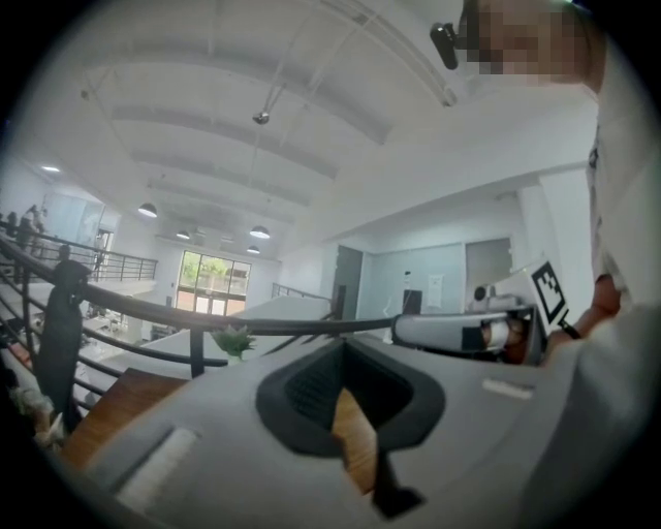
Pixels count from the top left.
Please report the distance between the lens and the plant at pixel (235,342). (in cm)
48.0 cm

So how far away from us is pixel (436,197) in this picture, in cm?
139.2 cm

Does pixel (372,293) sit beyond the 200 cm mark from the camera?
yes

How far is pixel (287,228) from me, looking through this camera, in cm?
637.2 cm

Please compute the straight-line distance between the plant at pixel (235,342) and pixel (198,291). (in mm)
7457 mm

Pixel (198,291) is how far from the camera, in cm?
533.8 cm

